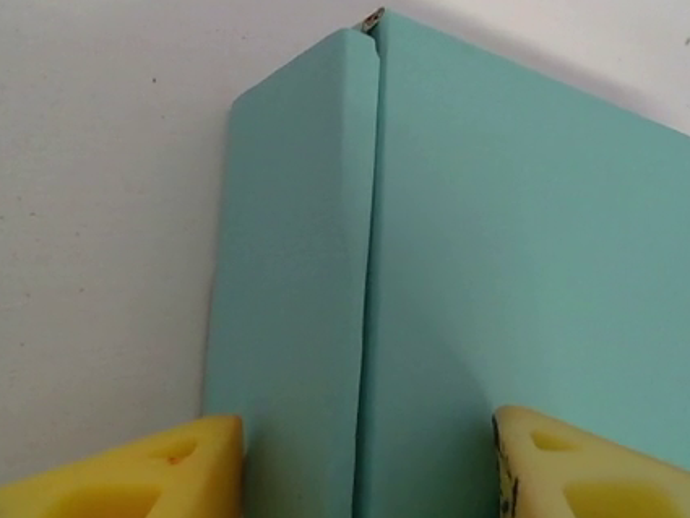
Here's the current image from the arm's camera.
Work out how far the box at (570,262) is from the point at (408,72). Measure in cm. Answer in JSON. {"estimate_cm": 4.4}
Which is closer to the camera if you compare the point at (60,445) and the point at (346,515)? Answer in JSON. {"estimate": "point at (346,515)"}
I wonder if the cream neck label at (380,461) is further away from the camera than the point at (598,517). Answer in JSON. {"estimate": null}
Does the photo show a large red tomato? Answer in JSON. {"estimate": false}
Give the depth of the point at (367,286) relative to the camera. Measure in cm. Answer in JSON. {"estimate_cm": 8.6}
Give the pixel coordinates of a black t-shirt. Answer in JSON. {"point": null}
